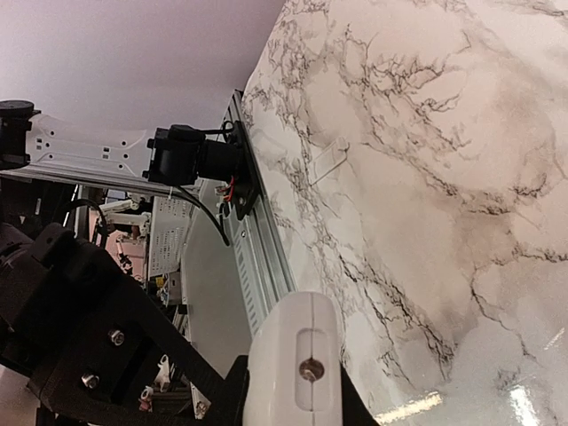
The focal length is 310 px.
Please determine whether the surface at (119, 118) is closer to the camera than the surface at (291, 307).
Nope.
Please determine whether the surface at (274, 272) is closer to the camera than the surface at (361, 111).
Nope.
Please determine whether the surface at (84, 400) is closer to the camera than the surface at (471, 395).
Yep.
